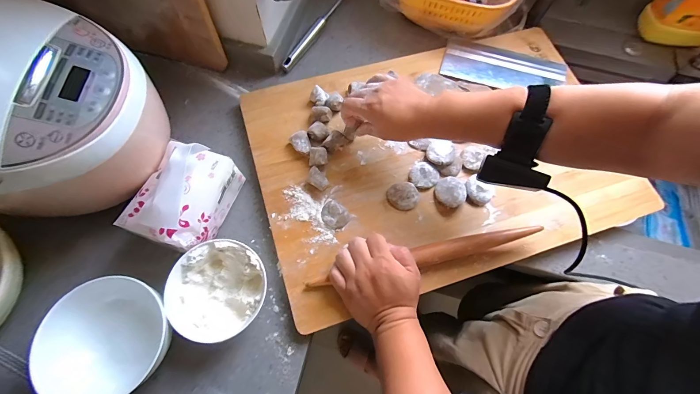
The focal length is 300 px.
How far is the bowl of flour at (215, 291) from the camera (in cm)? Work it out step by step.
Endpoints: (215, 239), (215, 343)
Actual size ≈ 13.0 cm
Size in the image = 343 - 239 = 104 px
Distance = focal length × actual size / size in the image = 300 × 13.0 / 104 = 37.5 cm
